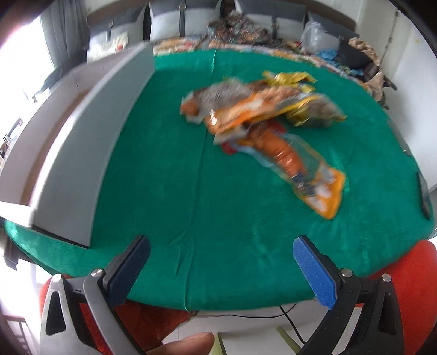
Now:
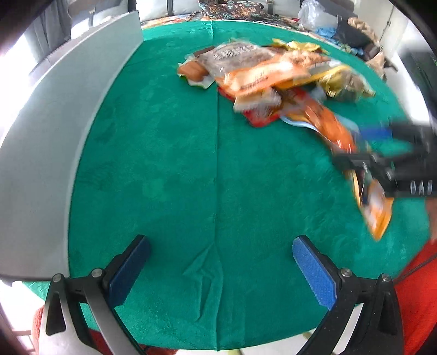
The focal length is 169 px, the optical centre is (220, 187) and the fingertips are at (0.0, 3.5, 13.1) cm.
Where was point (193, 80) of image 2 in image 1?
[190, 115]
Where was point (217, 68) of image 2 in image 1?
[207, 108]
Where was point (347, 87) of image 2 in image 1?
[315, 115]
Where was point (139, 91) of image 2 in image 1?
[151, 121]
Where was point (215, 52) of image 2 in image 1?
[207, 92]
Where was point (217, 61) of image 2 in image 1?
[208, 101]
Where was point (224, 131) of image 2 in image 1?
[206, 155]
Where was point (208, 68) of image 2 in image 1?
[201, 106]
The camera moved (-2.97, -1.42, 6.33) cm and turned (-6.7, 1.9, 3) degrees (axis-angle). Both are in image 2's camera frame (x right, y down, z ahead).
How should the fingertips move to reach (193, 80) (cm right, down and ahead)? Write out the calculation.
Match in image 1: (190, 115)
Lens distortion: noticeable, but triangulation still works here
With the camera's turn undone = (190, 115) rotated by (6.7, -1.9, -3) degrees = (178, 92)
Parallax in x = 178 - 193 = -15 px
Pixels from centre = 178 - 220 = -42 px
Depth = (focal length * move right - pixels from centre * move ahead) / parallax = (169 * (-2.97) - (-42) * 6.33) / (-15) = (-501.93 - (-265.86)) / (-15) = -236.07 / (-15) = 15.7 cm
Right of the camera ≈ -3.0 cm
Down from the camera ≈ -11.8 cm
From the fingertips = (right, down, depth) - fingertips = (-3.0, -11.8, 15.7) - (0.0, 3.5, 13.1) = (-3.0, -15.3, 2.6) cm
Is that point where the fingertips would close? no
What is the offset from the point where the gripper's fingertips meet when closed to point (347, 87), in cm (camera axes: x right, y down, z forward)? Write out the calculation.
Match in image 1: (315, 115)
Lens distortion: too large to triangulate
Estimated depth ≈ 14.1 cm
Right of the camera ≈ 16.5 cm
Down from the camera ≈ -13.0 cm
From the fingertips = (right, down, depth) - fingertips = (16.5, -13.0, 14.1) - (0.0, 3.5, 13.1) = (16.5, -16.5, 1.0) cm
Is that point where the fingertips would close? no
